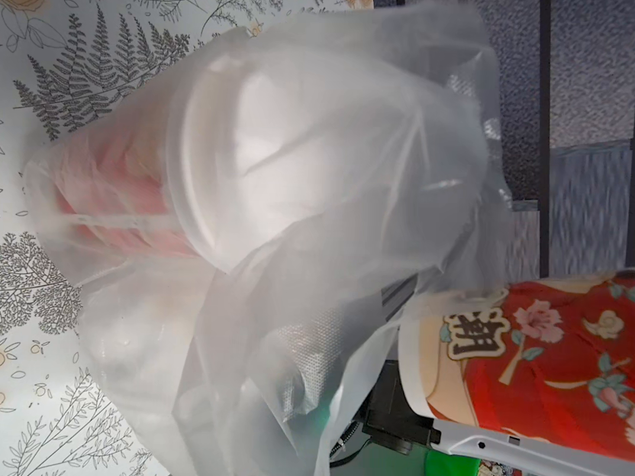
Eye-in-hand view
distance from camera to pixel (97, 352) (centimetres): 26.3
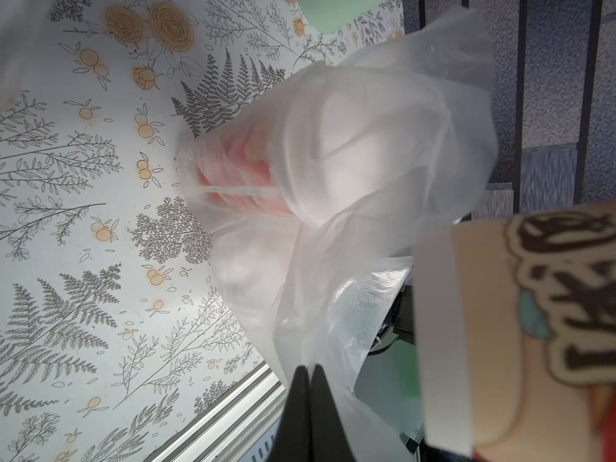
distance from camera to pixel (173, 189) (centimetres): 26.1
